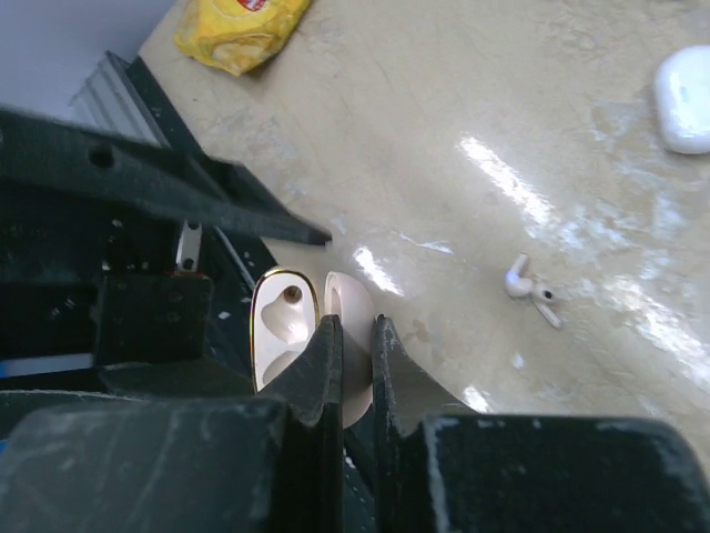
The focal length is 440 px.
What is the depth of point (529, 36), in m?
0.33
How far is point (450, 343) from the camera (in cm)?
32.2
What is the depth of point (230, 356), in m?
0.41
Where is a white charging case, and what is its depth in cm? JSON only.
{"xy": [681, 86], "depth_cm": 26.0}
